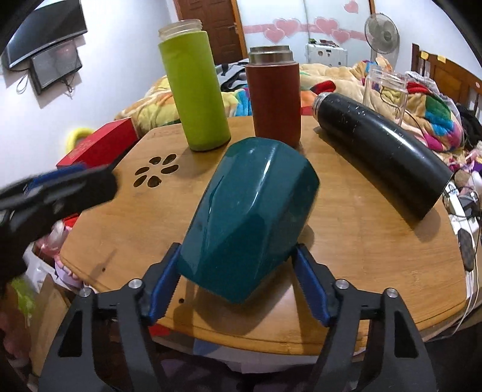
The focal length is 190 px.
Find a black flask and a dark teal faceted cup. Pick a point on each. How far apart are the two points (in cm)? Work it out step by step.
Black flask: at (380, 151), depth ≈ 14.5 cm
Dark teal faceted cup: at (250, 217), depth ≈ 8.5 cm
Difference across the image ≈ 15.3 cm
Depth difference = 14.5 − 8.5 = 6.0 cm
Straight-line distance = √(difference across the image² + depth difference²) = √(15.3² + 6.0²) = 16.4 cm
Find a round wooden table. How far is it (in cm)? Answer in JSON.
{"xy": [361, 241], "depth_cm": 12.7}
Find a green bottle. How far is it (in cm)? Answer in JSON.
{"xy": [193, 90], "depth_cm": 18.8}
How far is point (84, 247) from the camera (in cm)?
16.9
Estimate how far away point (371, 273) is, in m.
0.107
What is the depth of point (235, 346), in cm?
9.5
